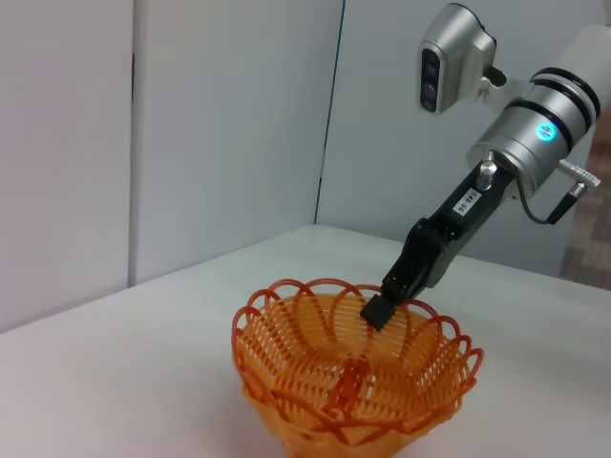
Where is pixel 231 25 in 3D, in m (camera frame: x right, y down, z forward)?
(-0.070, -0.214, 0.605)

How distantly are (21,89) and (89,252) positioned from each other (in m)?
0.15

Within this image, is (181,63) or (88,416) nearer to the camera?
(88,416)

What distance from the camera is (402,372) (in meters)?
0.40

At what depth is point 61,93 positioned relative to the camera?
17.66 inches

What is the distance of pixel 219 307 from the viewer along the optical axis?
0.54 metres

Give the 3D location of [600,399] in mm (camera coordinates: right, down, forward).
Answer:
(232, 129, 452)

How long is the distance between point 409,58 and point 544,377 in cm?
48.5

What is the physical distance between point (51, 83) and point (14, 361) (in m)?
0.20

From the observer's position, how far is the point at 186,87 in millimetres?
569

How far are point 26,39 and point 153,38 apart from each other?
12.6 centimetres

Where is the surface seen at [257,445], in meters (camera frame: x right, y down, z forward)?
(-0.025, 0.128, 0.351)

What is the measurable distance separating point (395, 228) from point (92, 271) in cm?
47.6

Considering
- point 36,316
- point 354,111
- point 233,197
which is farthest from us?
point 354,111

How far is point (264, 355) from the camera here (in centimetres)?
38.6

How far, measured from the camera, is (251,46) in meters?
0.65

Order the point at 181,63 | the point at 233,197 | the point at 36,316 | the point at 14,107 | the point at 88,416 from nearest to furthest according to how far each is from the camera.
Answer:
the point at 88,416 → the point at 14,107 → the point at 36,316 → the point at 181,63 → the point at 233,197

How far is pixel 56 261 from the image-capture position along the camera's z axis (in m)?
0.48

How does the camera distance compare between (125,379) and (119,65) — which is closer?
(125,379)

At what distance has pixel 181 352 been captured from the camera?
45.1 centimetres

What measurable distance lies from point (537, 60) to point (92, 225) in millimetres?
574

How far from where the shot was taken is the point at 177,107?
56.4 cm

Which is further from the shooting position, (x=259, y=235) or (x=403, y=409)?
(x=259, y=235)
